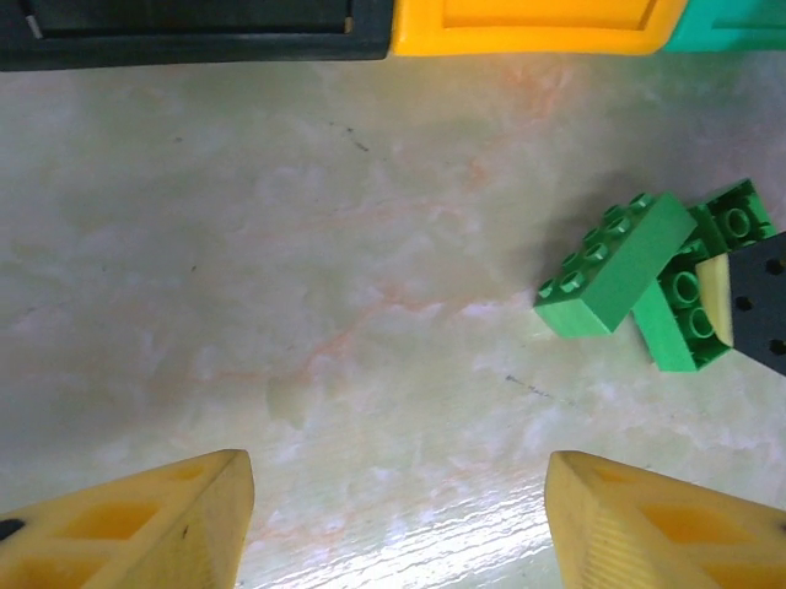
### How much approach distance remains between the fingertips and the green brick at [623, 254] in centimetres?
Approximately 9.9 cm

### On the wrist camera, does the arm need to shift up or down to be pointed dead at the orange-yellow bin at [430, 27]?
Up

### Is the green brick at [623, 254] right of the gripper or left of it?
Right

